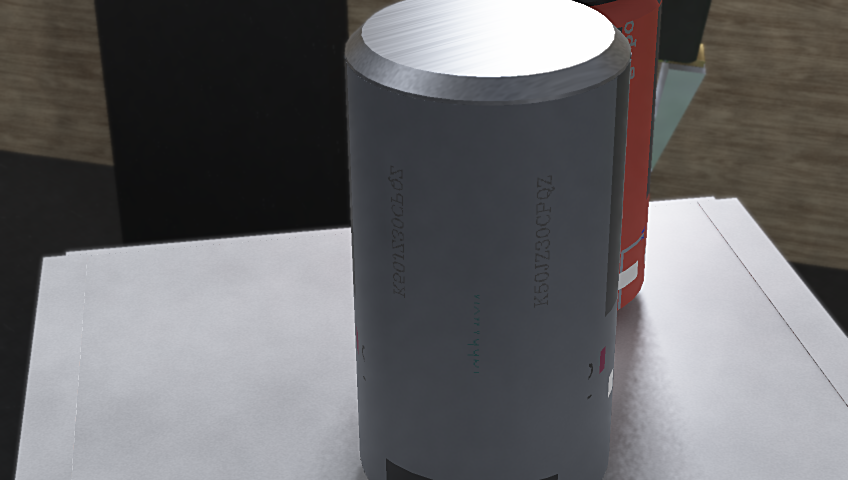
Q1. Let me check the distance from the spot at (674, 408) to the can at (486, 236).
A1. 11.7 centimetres

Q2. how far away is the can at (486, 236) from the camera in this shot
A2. 33.2 centimetres

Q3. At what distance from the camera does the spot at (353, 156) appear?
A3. 34.8 centimetres

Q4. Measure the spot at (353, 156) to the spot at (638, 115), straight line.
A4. 11.7 centimetres

